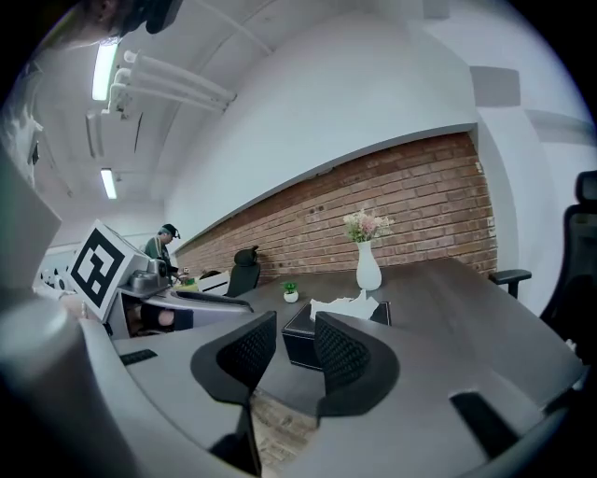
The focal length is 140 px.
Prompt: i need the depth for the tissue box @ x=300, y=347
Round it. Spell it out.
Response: Twenty-four centimetres

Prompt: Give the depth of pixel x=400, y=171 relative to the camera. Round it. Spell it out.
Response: Sixty-four centimetres

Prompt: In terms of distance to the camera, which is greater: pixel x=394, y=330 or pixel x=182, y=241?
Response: Pixel x=182, y=241

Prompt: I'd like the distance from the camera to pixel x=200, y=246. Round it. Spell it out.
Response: Two hundred four centimetres

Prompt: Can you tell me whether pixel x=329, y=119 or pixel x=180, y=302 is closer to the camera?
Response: Pixel x=180, y=302

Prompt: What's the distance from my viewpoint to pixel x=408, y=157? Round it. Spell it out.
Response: Sixty centimetres

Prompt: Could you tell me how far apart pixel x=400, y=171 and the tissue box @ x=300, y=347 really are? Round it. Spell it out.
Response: Ninety-four centimetres

